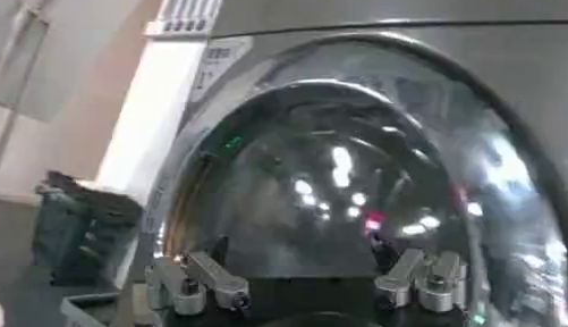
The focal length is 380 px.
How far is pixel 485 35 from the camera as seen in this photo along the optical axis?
1.316 ft

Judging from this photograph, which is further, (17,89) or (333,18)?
(17,89)

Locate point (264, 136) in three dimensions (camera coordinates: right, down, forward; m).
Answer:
(-0.028, -0.039, 0.554)

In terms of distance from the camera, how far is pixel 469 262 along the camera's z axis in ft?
1.144

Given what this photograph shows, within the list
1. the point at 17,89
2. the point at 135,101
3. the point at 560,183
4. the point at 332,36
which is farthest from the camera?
the point at 135,101

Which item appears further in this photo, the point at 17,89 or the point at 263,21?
the point at 17,89

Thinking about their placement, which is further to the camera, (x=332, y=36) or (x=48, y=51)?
(x=48, y=51)

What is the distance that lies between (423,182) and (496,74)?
13.5cm

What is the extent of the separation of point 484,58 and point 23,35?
62.00 inches

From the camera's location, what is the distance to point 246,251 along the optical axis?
568mm

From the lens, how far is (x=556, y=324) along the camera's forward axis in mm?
312

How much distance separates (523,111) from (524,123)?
0.47 inches

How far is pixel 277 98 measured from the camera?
522 mm

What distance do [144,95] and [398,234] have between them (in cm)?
197.7

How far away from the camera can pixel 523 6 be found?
15.36 inches

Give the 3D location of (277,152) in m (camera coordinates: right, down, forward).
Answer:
(-0.010, -0.016, 0.547)

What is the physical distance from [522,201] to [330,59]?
0.885 ft

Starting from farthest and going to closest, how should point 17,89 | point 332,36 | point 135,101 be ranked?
point 135,101
point 17,89
point 332,36

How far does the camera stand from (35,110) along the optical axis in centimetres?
152.7

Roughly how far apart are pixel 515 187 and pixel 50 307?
62.46 inches

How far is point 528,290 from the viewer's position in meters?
0.321

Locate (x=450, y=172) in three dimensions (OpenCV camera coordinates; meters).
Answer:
(0.164, 0.008, 0.368)

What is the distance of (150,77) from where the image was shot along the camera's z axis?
2.131m
